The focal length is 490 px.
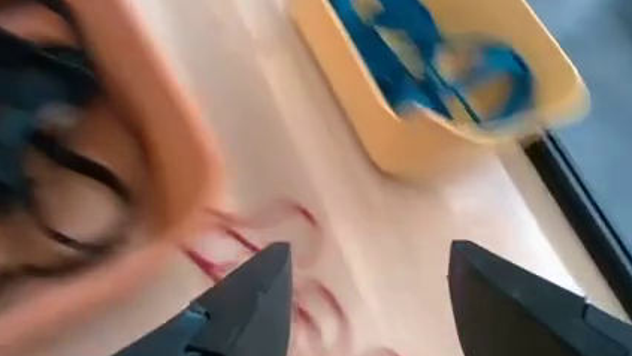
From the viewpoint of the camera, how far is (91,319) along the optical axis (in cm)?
22.2

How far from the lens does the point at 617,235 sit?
36.2 cm

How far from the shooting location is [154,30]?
0.316 metres

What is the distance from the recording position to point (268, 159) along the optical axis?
0.299m

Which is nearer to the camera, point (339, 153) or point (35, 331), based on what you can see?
point (35, 331)

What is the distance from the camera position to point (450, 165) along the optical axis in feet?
0.970

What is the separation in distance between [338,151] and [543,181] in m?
0.174

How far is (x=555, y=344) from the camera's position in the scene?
65 millimetres

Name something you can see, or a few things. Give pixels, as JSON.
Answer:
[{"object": "loose red bands", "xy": [241, 238]}]

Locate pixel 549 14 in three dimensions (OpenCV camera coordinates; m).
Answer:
(1.081, -0.758, 2.244)

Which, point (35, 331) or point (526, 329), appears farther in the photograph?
point (35, 331)

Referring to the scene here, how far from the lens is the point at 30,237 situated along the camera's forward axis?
225 mm

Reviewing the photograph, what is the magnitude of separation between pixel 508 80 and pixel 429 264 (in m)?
0.153

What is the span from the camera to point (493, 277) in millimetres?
84

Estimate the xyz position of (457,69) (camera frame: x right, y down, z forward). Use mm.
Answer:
(111, -85, 380)

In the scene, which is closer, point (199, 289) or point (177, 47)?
point (199, 289)

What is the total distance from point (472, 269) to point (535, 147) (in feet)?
1.081

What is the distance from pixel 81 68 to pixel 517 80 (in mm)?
285
